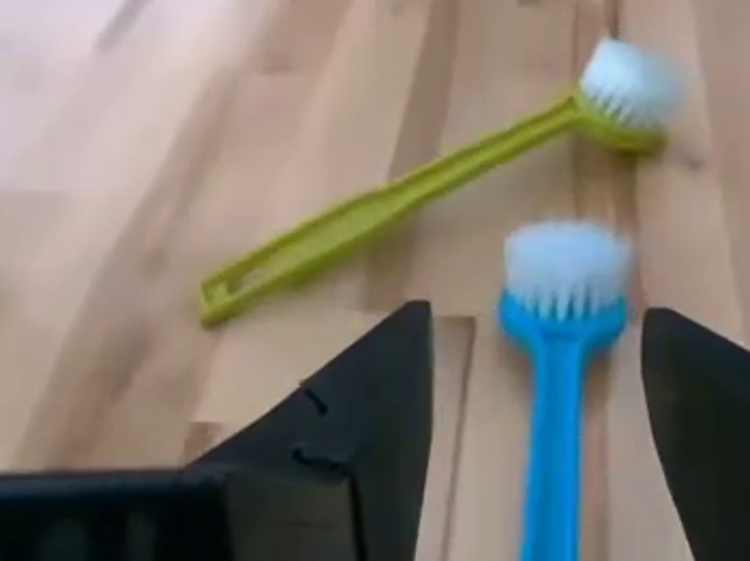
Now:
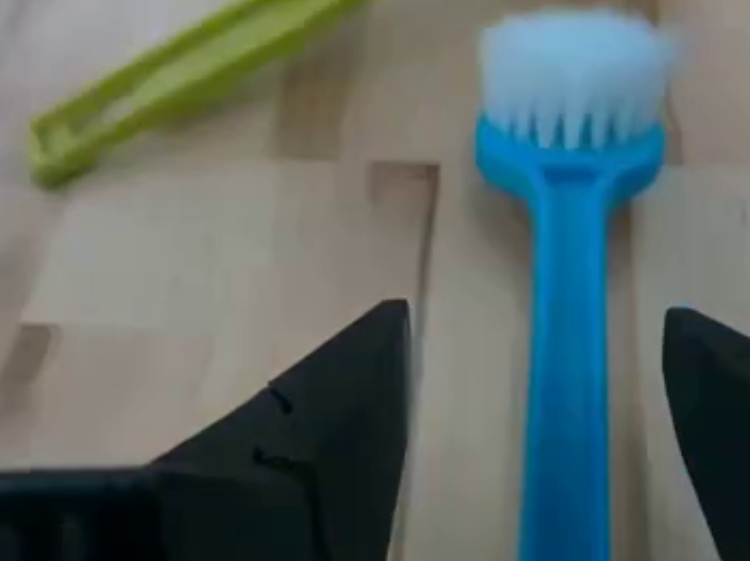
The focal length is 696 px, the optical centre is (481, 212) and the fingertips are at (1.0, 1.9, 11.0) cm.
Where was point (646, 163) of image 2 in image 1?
[611, 329]
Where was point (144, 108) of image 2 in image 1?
[276, 275]
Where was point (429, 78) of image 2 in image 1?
[468, 259]
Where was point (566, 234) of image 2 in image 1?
[555, 376]
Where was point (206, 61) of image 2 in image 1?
[317, 244]
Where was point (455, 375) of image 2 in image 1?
[481, 469]
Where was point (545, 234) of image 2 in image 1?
[541, 375]
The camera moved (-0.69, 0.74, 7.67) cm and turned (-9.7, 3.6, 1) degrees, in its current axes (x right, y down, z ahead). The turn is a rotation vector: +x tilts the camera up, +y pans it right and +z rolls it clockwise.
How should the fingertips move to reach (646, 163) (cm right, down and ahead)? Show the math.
Same point in image 1: (611, 329)
Lens distortion: small
With the camera's turn undone = (611, 329) rotated by (9.7, -3.6, -1) degrees = (566, 208)
Parallax in x = 566 - 646 = -80 px
Pixels from centre = 566 - 481 = 85 px
Depth = (focal length · move right - pixels from centre · move ahead) / parallax = (696 · (-0.69) - 85 · 7.67) / (-80) = (-480.24 - 651.95) / (-80) = -1132.19 / (-80) = 14.2 cm
Right of the camera = (x - centre x) · depth / focal length = (646 - 481) · 14.2 / 696 = 3.4 cm
Down from the camera = (y - centre y) · depth / focal length = (163 - 212) · 14.2 / 696 = -1.0 cm
Offset = (right, down, depth) - fingertips = (3.4, -1.0, 14.2) - (1.0, 1.9, 11.0) = (2.4, -2.9, 3.2) cm
Between the fingers? no
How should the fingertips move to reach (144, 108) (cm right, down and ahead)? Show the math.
Same point in image 1: (276, 275)
Lens distortion: small
With the camera's turn undone = (276, 275) rotated by (9.7, -3.6, -1) degrees = (228, 161)
Parallax in x = 228 - 144 = 84 px
Pixels from centre = 228 - 481 = -253 px
Depth = (focal length · move right - pixels from centre · move ahead) / parallax = (696 · (-0.69) - (-253) · 7.67) / 84 = (-480.24 - (-1940.51)) / 84 = 1460.27 / 84 = 17.4 cm
Right of the camera = (x - centre x) · depth / focal length = (144 - 481) · 17.4 / 696 = -8.4 cm
Down from the camera = (y - centre y) · depth / focal length = (108 - 212) · 17.4 / 696 = -2.6 cm
Offset = (right, down, depth) - fingertips = (-8.4, -2.6, 17.4) - (1.0, 1.9, 11.0) = (-9.4, -4.5, 6.4) cm
Between the fingers? no
